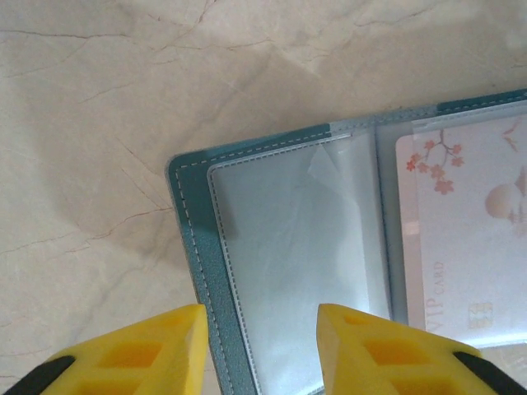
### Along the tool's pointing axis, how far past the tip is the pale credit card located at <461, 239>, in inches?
1.2 inches

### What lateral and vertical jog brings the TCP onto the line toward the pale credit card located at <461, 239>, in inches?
2.9 inches right, 0.3 inches up

